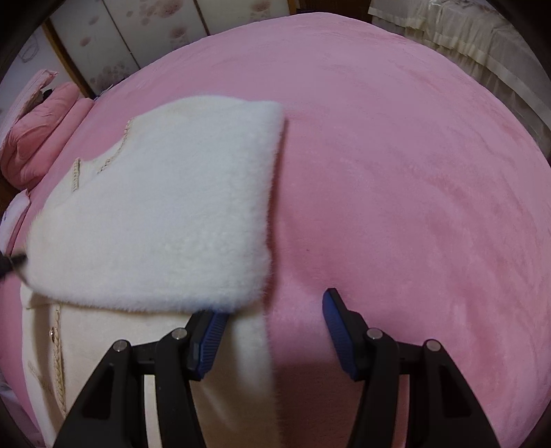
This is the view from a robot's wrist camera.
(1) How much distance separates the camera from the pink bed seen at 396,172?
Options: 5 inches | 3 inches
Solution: 5 inches
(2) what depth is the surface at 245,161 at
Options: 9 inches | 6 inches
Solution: 6 inches
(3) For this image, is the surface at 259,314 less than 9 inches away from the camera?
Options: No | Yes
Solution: Yes
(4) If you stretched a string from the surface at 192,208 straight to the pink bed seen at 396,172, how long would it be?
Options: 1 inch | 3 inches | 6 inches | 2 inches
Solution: 6 inches
